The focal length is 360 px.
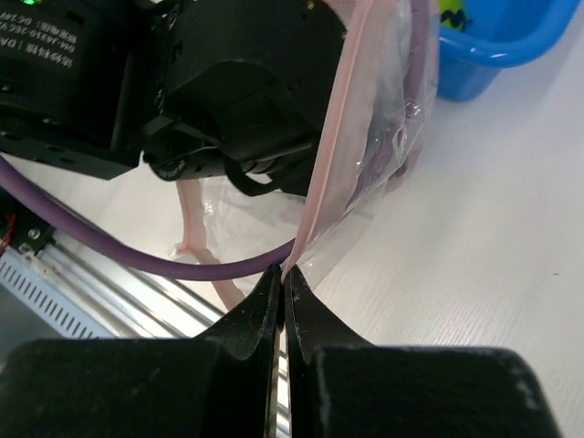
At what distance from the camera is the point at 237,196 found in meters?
0.415

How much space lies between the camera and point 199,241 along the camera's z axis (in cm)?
41.6

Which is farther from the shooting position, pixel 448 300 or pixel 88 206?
pixel 88 206

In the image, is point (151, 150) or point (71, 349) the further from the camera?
point (151, 150)

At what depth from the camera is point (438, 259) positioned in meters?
0.350

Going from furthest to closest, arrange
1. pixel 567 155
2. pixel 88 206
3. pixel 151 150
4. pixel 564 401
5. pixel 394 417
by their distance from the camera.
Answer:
pixel 88 206, pixel 567 155, pixel 564 401, pixel 151 150, pixel 394 417

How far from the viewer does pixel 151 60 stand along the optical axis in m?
0.152

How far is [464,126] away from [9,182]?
1.244 feet

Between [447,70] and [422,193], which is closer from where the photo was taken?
[447,70]

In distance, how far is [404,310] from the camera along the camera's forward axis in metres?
0.348

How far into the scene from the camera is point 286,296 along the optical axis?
0.109 metres

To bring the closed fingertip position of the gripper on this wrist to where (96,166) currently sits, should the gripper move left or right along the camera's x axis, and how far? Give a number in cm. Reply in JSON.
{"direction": "left", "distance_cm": 8.4}

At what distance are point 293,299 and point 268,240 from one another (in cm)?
29.5

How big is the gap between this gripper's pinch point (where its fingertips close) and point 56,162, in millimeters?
111

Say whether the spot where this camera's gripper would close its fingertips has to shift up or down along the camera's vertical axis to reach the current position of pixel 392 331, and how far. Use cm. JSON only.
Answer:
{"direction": "down", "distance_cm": 8.7}

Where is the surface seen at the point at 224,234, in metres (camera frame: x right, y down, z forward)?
(-0.077, 0.015, 0.412)

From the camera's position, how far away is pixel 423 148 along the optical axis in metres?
0.374

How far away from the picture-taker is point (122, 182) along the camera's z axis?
458 millimetres

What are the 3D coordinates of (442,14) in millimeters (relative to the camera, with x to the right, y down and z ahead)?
(133, -184, 312)

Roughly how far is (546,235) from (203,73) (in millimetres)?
346

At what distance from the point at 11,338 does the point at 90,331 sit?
12.3 cm

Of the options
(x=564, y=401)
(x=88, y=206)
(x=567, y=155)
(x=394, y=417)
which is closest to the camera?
(x=394, y=417)

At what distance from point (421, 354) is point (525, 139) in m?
0.399

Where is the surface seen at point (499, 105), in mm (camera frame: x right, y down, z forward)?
(213, -120, 364)

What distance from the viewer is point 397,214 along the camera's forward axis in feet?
1.204

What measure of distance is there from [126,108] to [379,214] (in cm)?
27.3

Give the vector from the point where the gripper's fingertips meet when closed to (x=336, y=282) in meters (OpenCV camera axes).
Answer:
(0.049, 0.042, 0.220)
